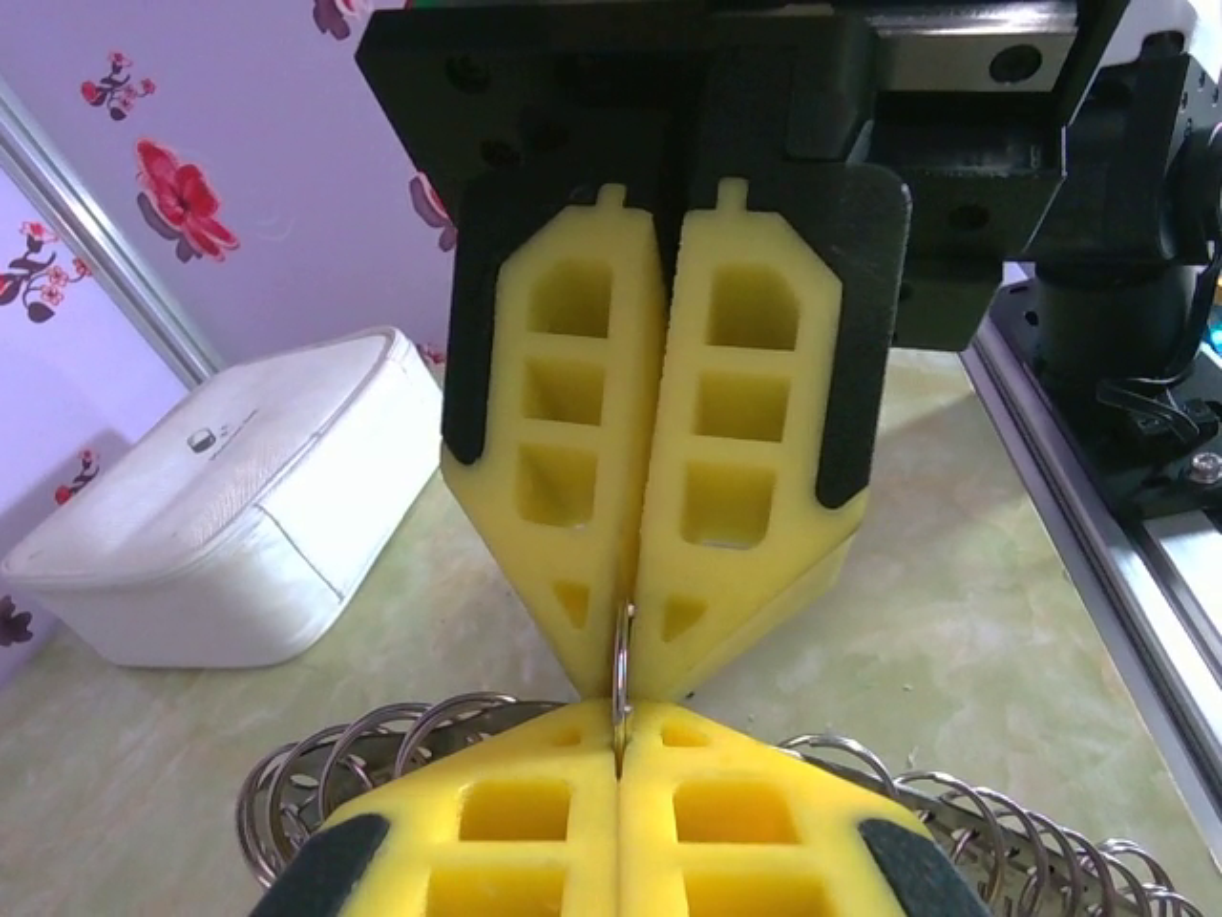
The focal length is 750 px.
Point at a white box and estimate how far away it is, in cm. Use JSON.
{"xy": [222, 545], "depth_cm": 40.9}
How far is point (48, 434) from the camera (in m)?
0.662
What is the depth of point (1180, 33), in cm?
26.6
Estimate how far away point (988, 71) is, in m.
0.098
